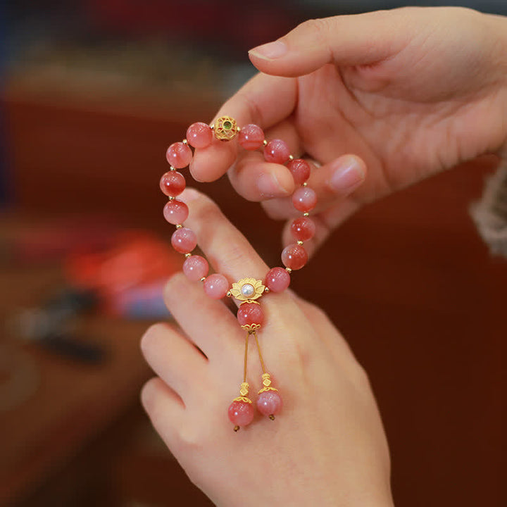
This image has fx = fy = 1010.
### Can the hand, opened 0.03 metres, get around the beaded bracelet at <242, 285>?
No.

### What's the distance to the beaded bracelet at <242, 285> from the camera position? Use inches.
Roughly 16.3 inches.

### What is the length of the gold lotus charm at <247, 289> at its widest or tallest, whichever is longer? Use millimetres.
About 14 millimetres, I think.

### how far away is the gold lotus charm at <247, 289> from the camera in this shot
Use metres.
Somewhere near 0.412 metres.

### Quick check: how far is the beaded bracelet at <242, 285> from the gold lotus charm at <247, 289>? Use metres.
Approximately 0.004 metres.

